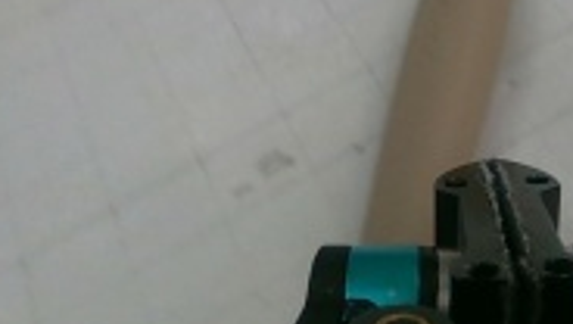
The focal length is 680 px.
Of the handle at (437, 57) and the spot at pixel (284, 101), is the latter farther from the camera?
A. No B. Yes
B
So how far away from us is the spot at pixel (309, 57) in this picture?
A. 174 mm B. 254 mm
A
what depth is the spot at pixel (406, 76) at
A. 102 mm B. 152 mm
B
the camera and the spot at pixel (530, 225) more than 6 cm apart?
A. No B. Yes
B
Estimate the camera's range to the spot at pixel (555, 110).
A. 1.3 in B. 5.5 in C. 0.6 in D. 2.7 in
B
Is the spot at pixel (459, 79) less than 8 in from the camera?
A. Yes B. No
A
